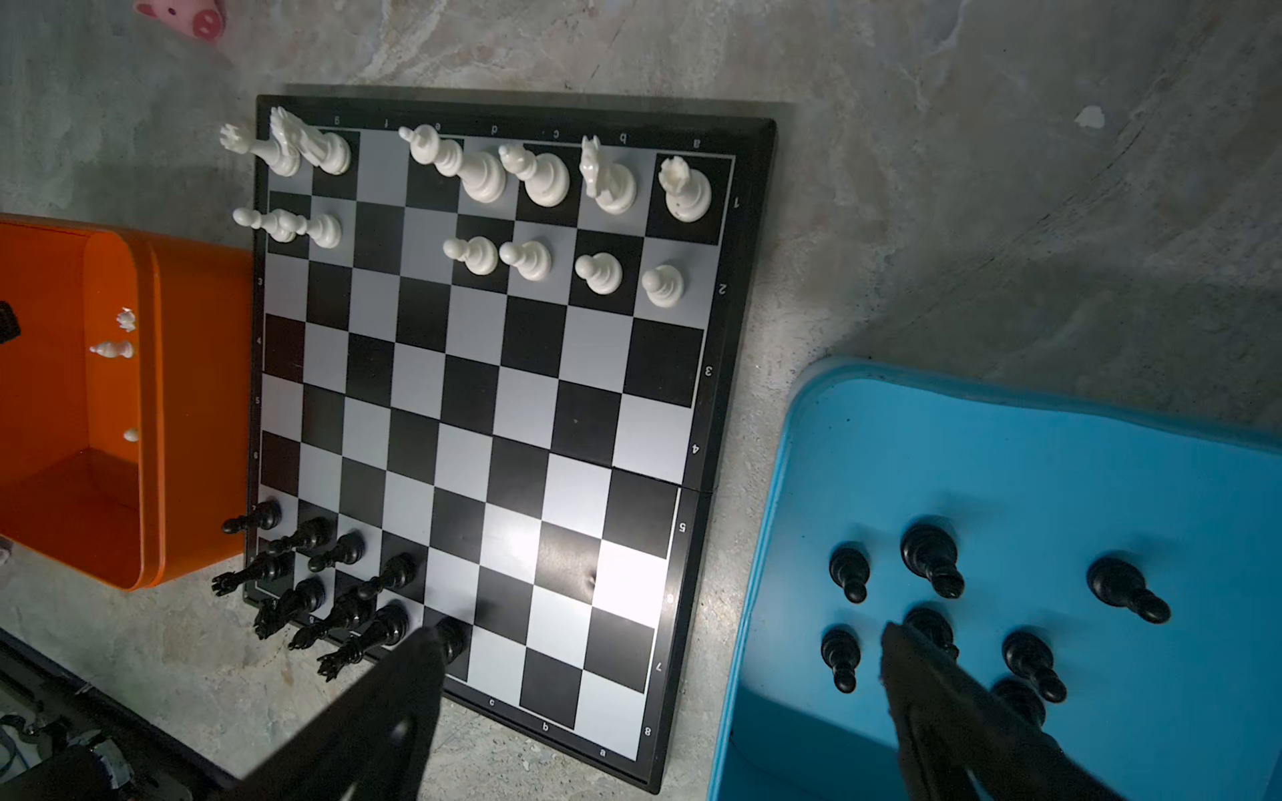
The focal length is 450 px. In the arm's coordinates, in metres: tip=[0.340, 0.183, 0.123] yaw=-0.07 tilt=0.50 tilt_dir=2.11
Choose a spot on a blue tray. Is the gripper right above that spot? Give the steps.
Blue tray: pixel (1057, 482)
Spot straight below the gripper: (728, 495)
Offset right in the picture: about 0.122 m
Offset up in the picture: about 0.015 m
Picture right, in the arm's axes = (cos(yaw), sin(yaw)) = (cos(-0.07), sin(-0.07)) = (0.998, -0.070)
Picture up, in the arm's axes = (-sin(yaw), cos(yaw)) = (0.070, 0.998)
Move = offset right * picture right + offset up * picture up = 0.122 * (0.998, -0.070) + 0.015 * (0.070, 0.998) = (0.123, 0.006) m
Goal = tip + move = (0.340, 0.183) + (0.123, 0.006) = (0.463, 0.189) m
Distance to move = sqrt(0.123^2 + 0.006^2) = 0.123 m
Lined up (within 0.02 m)? 0.123 >= 0.02, so no
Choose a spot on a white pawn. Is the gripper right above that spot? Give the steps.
White pawn: pixel (474, 251)
Spot straight below the gripper: (728, 495)
Offset right in the picture: about -0.111 m
Offset up in the picture: about 0.104 m
Picture right, in the arm's axes = (cos(yaw), sin(yaw)) = (cos(-0.07), sin(-0.07)) = (0.998, -0.070)
Picture up, in the arm's axes = (-sin(yaw), cos(yaw)) = (0.070, 0.998)
Move = offset right * picture right + offset up * picture up = -0.111 * (0.998, -0.070) + 0.104 * (0.070, 0.998) = (-0.103, 0.112) m
Goal = tip + move = (0.340, 0.183) + (-0.103, 0.112) = (0.237, 0.295) m
Distance to move = sqrt((-0.103)^2 + 0.112^2) = 0.152 m
Lined up (within 0.02 m)? 0.152 >= 0.02, so no
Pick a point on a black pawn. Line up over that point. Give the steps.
Black pawn: pixel (1115, 579)
Spot straight below the gripper: (728, 495)
Offset right in the picture: about 0.137 m
Offset up in the picture: about -0.015 m
Picture right, in the arm's axes = (cos(yaw), sin(yaw)) = (cos(-0.07), sin(-0.07)) = (0.998, -0.070)
Picture up, in the arm's axes = (-sin(yaw), cos(yaw)) = (0.070, 0.998)
Move = offset right * picture right + offset up * picture up = 0.137 * (0.998, -0.070) + (-0.015) * (0.070, 0.998) = (0.136, -0.025) m
Goal = tip + move = (0.340, 0.183) + (0.136, -0.025) = (0.476, 0.158) m
Distance to move = sqrt(0.136^2 + (-0.025)^2) = 0.138 m
Lined up before the move (within 0.02 m)? 0.138 >= 0.02, so no
